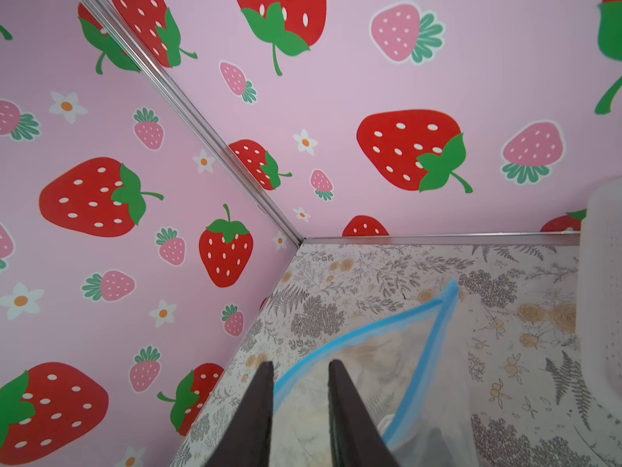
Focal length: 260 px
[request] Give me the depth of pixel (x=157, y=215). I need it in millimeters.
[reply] Relative to the camera, pixel (x=157, y=215) sits at a depth of 652 mm.
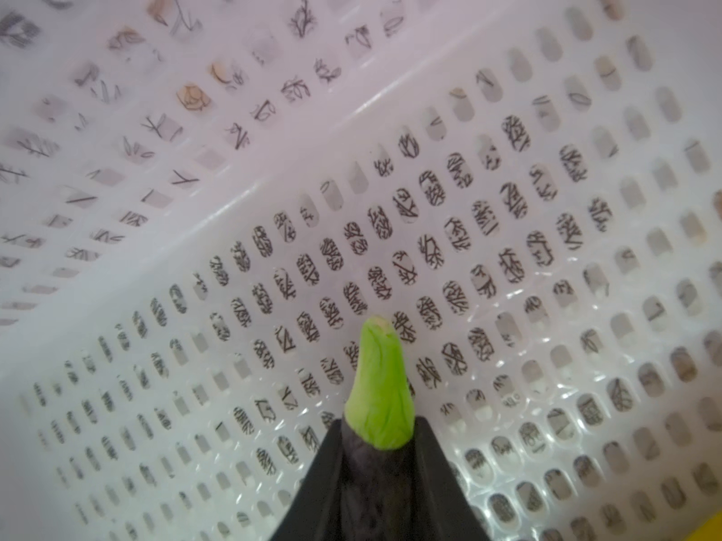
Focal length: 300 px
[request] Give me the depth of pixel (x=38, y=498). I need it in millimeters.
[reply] Relative to the camera, pixel (x=38, y=498) sits at a depth of 144 mm.
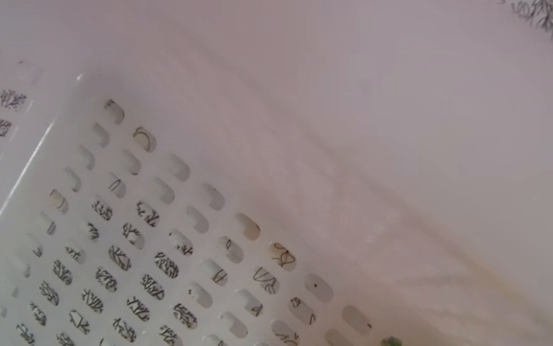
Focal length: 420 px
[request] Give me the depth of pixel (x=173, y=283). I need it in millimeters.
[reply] Relative to the camera, pixel (x=173, y=283) sits at a depth of 157 mm.
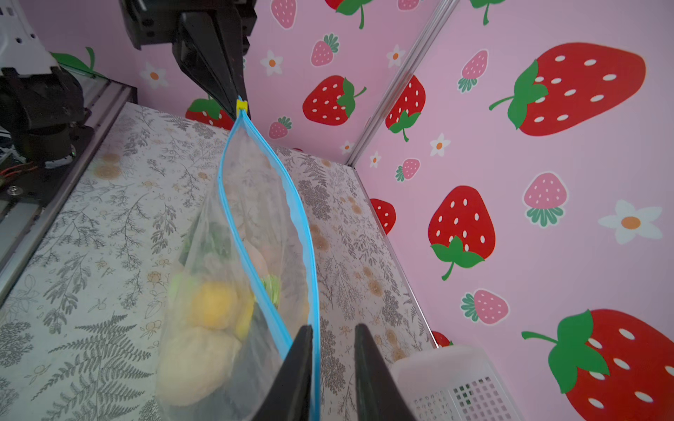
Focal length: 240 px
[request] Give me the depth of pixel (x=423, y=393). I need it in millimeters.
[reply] Relative to the camera, pixel (x=423, y=393) sits at a depth of 425 mm.
